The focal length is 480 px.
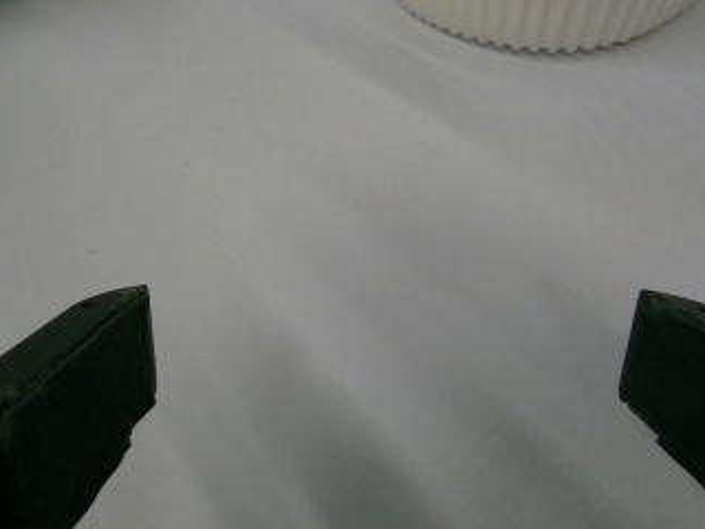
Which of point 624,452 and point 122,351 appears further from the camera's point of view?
point 624,452

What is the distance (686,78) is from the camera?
18.5cm

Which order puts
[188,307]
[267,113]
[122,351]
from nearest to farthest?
[122,351] < [188,307] < [267,113]

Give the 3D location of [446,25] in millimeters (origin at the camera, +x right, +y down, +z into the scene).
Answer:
(42, -106, 213)

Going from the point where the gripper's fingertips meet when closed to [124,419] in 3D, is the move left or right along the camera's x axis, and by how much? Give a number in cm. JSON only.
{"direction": "left", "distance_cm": 4.3}

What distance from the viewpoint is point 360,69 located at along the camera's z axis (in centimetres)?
21.7

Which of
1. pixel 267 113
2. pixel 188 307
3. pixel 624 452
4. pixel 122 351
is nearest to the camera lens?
pixel 122 351

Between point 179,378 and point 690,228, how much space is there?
0.164 m

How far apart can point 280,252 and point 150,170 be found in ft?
0.252

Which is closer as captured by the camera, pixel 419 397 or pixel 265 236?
pixel 419 397

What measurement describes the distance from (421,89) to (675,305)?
5.92 inches

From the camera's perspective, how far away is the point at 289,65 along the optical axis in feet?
0.743

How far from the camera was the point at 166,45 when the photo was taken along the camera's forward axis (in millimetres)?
253

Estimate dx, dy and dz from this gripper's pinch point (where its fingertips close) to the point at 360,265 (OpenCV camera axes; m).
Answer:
(-0.003, -0.006, 0.046)

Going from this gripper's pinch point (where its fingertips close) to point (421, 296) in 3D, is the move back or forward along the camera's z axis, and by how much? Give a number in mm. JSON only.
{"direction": "forward", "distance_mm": 36}

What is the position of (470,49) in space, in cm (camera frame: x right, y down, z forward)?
(5.2, -9.5, 21.3)

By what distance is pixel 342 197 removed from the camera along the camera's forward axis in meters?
0.176

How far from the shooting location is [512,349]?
13.6 cm

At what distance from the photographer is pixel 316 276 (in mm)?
158

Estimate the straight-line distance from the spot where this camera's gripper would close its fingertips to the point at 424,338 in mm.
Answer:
36

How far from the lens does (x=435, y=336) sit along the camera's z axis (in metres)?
0.141

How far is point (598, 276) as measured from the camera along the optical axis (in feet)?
0.475

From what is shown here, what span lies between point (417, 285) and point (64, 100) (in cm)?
20.9

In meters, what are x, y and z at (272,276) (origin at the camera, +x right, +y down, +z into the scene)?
(-0.027, 0.004, 0.161)

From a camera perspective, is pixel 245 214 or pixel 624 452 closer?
pixel 624 452

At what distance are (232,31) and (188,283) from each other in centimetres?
15.6

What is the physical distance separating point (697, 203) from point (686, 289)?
0.111 ft
